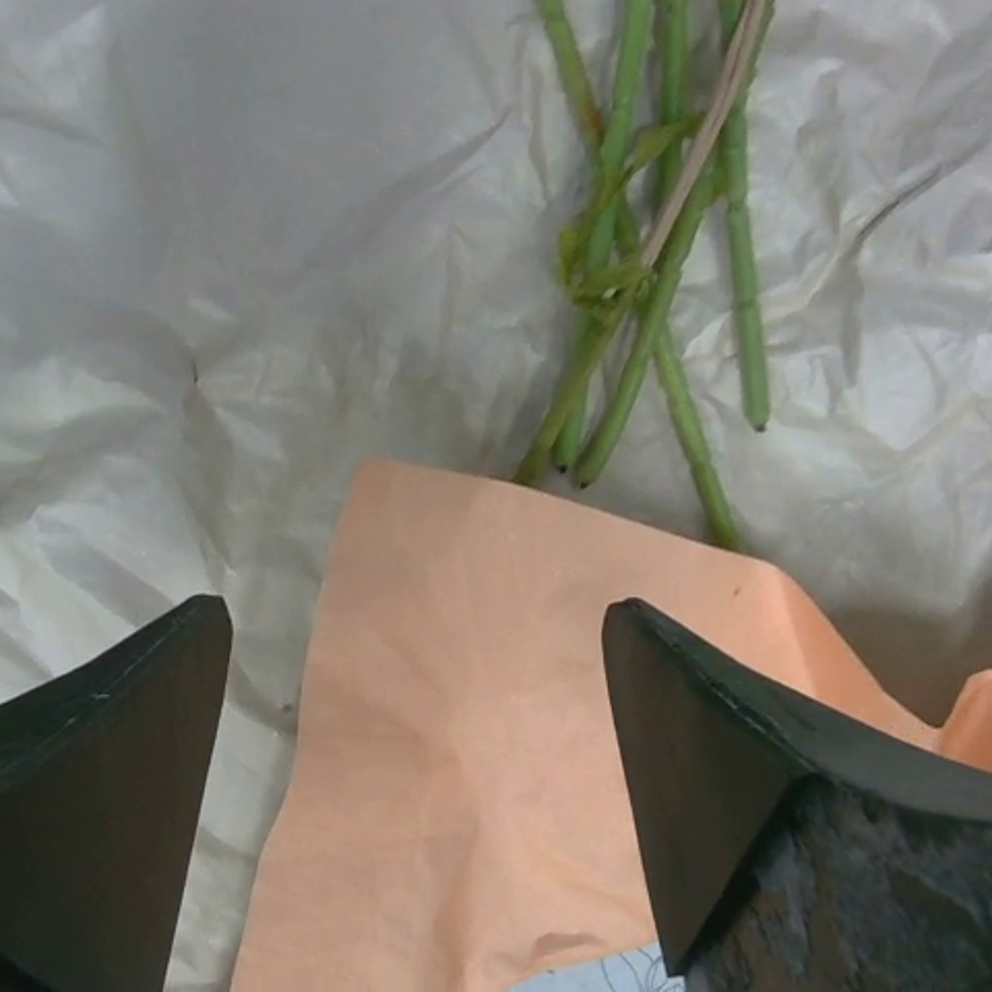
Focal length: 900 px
What lateral offset separates the paper @ <451, 869> from the gripper's fingertips? Tell me briefly. Answer: Just about 0.4 inches right.
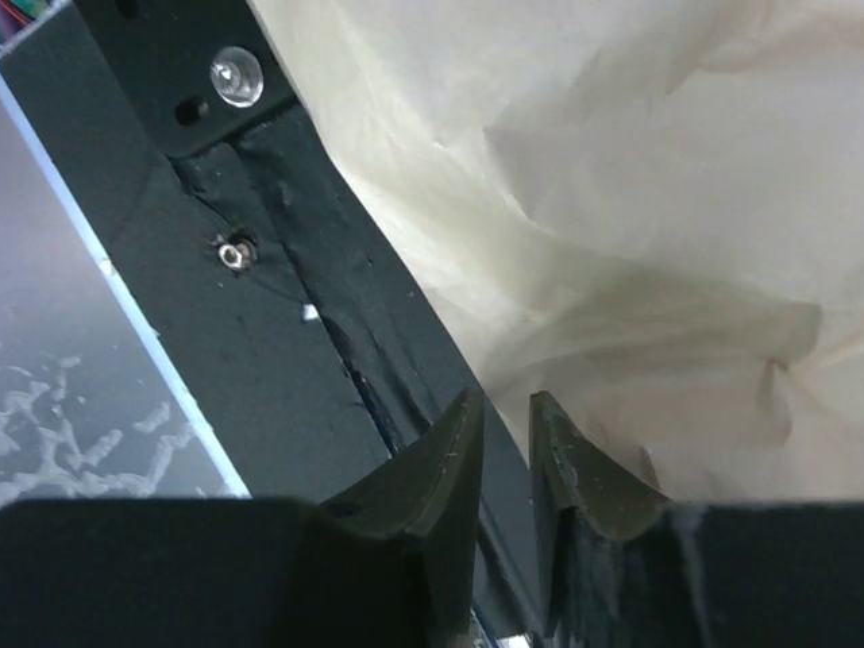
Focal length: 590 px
What lateral offset separates the paper @ <720, 203> from the gripper's fingertips? Tell me briefly. Answer: Just about 1.8 inches right.
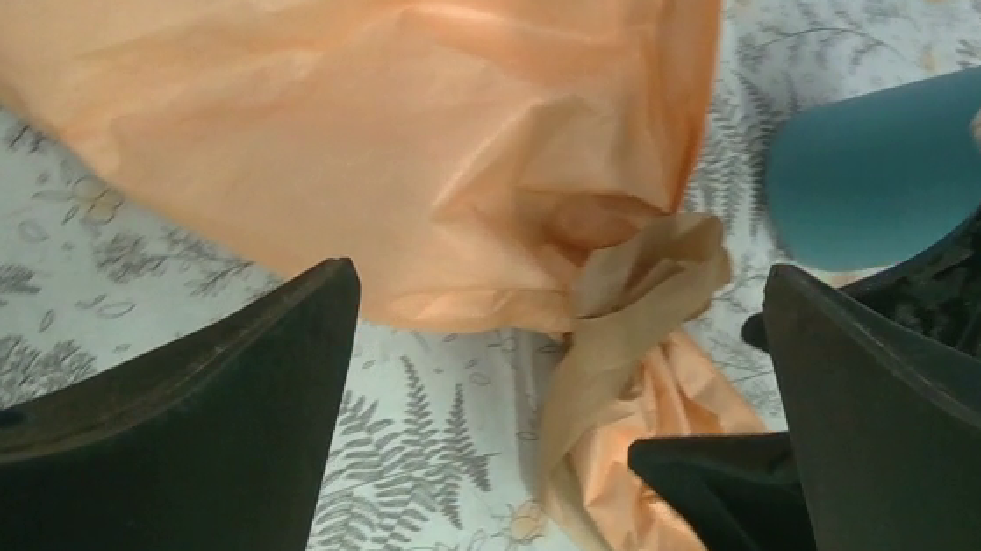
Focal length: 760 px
What lateral offset separates the flower @ <527, 520> from the gripper's fingertips? Tell me briefly. Answer: Just about 0.8 inches left.
